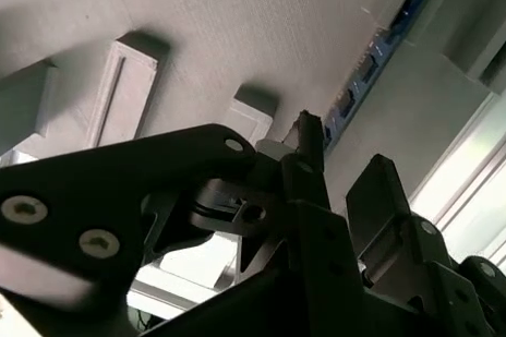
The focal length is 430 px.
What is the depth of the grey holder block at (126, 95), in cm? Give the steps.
Actual size ≈ 1.9 cm
Edge pixels: (99, 85), (148, 103)
Size in the image = √((148 - 99)² + (103 - 85)²) = 52 px
Distance from the camera = focal length · actual size / size in the image = 430 · 1.9 / 52 = 15.7 cm
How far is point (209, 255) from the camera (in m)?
0.229
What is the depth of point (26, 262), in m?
0.062
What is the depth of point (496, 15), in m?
0.145
